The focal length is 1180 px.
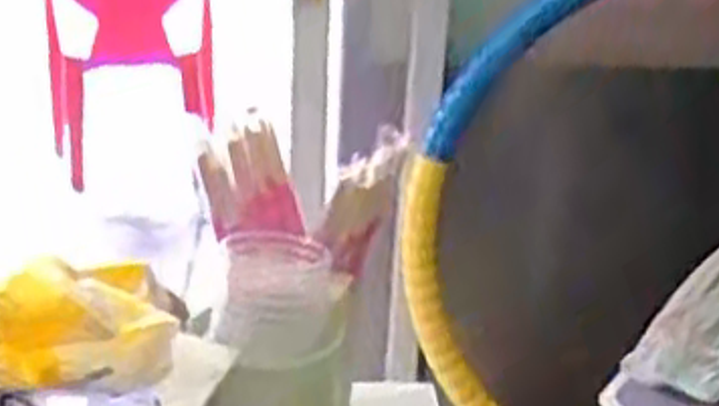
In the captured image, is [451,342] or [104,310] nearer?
[104,310]

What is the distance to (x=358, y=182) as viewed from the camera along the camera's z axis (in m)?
0.723

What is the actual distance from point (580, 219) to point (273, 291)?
3.262ft

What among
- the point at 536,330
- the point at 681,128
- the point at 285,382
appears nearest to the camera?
the point at 285,382

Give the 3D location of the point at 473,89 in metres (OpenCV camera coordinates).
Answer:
(0.151, -0.150, 1.596)

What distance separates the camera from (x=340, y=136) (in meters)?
1.586

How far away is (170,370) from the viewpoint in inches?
24.72

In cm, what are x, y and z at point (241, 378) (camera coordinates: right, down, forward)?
(-6.7, 10.0, 66.9)

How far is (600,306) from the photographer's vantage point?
1.698 metres

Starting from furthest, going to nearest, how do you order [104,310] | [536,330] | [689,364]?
[536,330]
[689,364]
[104,310]

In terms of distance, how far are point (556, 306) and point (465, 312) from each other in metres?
0.135

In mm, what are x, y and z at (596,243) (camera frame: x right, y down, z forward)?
(322, 56, 1634)

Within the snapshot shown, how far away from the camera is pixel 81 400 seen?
1.678ft

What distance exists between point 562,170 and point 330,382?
0.934 meters

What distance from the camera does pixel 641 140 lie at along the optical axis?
5.139ft

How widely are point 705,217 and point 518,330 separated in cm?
30.4

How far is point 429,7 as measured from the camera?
1.566 meters

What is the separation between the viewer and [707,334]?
1.254 m

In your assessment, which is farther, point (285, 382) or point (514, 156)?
point (514, 156)

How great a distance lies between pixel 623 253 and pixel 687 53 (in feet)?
0.927

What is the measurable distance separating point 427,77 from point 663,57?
0.992 feet

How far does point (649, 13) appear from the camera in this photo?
1562 mm

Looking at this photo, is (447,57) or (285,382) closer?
(285,382)
